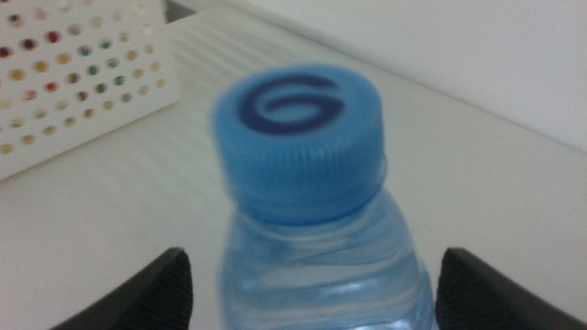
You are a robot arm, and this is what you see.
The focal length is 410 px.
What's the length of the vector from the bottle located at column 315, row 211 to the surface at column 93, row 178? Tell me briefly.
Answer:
Close to 17.9 cm.
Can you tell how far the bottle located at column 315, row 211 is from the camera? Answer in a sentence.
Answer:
It's roughly 28.7 cm from the lens.
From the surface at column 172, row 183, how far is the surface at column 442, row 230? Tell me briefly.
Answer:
About 19.5 cm.
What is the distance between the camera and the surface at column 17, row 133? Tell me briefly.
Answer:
Looks like 31.2 cm.
